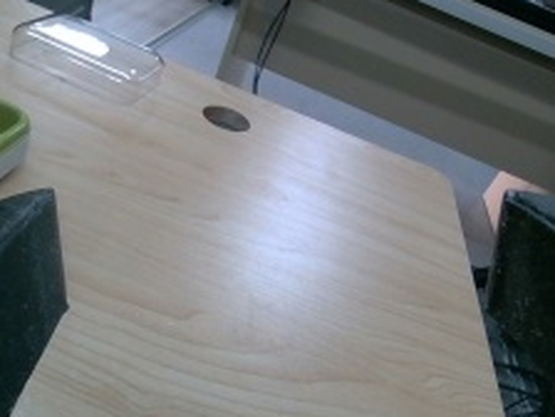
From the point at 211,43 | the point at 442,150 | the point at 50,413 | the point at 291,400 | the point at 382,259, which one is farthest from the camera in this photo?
the point at 211,43

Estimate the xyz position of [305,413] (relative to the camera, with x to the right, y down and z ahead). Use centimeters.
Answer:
(1.4, 10.5, 27.8)

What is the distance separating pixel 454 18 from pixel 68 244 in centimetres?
141.7

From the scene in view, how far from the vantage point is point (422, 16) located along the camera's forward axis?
1.489 m

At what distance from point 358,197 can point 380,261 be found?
0.084m

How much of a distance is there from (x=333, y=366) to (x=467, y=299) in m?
0.153

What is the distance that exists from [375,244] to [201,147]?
0.164 metres

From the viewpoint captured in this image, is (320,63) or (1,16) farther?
(320,63)

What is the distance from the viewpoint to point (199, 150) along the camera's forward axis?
450 millimetres

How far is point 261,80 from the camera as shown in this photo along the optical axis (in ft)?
5.483

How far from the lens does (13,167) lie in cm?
33.6

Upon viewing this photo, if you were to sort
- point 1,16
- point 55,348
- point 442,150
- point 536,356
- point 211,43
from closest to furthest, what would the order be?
point 536,356 → point 55,348 → point 1,16 → point 442,150 → point 211,43

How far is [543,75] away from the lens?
1509 millimetres

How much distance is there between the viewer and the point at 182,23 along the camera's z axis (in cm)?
243.1

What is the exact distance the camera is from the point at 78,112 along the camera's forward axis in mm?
434

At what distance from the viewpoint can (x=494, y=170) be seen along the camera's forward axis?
1.686 meters

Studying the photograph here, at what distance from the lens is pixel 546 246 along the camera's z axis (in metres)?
0.088

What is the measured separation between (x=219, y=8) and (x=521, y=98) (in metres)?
1.765

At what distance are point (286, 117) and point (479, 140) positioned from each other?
1228 millimetres

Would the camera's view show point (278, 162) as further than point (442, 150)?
No

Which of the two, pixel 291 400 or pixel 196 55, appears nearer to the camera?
pixel 291 400

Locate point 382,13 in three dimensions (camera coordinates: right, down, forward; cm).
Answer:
(29.0, -54.0, 150.2)

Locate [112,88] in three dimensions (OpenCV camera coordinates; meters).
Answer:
(-0.147, -0.107, 0.471)
